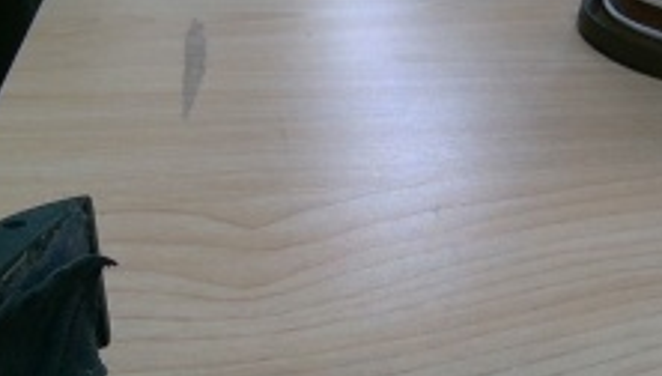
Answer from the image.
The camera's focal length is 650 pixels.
[request] What's the length of the vector from the spot at (234,192) to the spot at (278,347), in cm? Tell me briefly.
[reply] ~6.6 centimeters
[request] What's the length of the vector from the spot at (326,362) to the spot at (1,189), in cm? Answer in a sentence.
[reply] It's about 12.3 centimeters.
[request] What distance separates the spot at (559,338) from the spot at (153,326), in cm? Tell me briefly.
[reply] 10.4 centimeters
[request] Looking at this photo, what's the depth of the spot at (1,189), in cm? Answer in a sentence.
[reply] I'd say 21.0 centimeters.
[request] How far into the scene is the spot at (153,326), counting from the camera, in cm? Tell me briefly.
[reply] Around 16.6 centimeters.
